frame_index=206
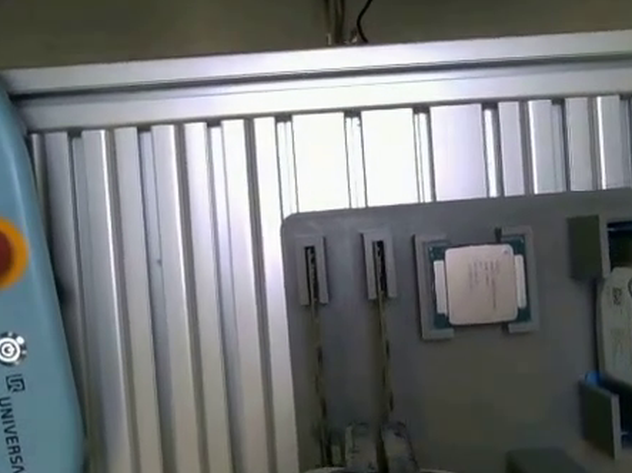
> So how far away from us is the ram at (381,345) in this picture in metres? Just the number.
0.312
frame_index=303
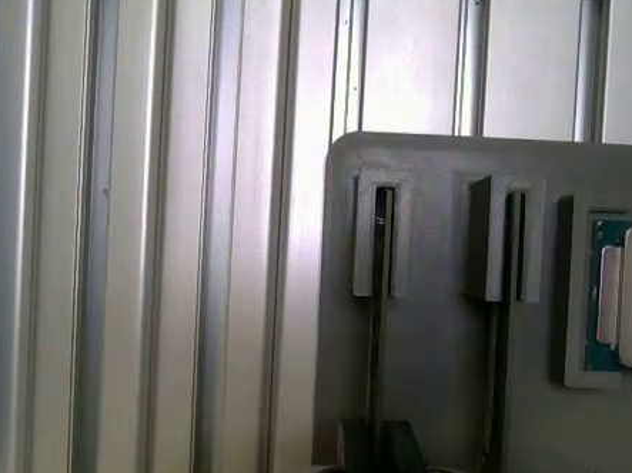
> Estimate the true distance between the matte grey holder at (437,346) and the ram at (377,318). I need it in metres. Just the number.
0.022
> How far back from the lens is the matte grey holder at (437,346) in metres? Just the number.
0.173
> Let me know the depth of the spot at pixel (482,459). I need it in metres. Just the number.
0.171
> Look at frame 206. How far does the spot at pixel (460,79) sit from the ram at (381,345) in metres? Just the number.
0.160
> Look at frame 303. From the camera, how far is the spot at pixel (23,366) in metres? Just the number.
0.183
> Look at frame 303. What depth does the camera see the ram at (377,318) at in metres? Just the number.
0.171
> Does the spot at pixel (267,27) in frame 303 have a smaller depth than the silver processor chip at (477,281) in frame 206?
yes
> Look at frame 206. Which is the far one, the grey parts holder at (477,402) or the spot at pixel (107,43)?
spot at pixel (107,43)
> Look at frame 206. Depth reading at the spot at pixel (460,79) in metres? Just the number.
0.326
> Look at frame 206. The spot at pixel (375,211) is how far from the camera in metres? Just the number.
0.316
